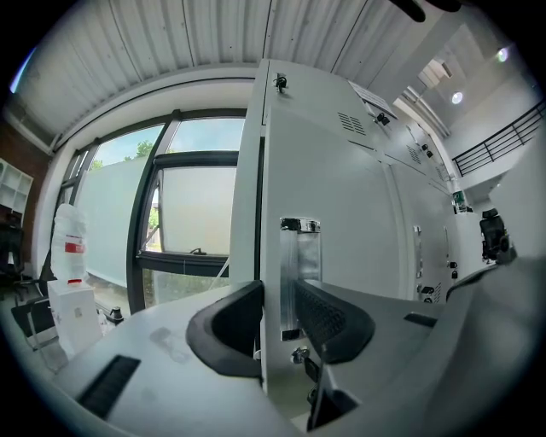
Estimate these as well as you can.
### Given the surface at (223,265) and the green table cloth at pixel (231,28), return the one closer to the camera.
I don't see the green table cloth anywhere in the frame.

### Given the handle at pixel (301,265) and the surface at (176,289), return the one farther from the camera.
the surface at (176,289)

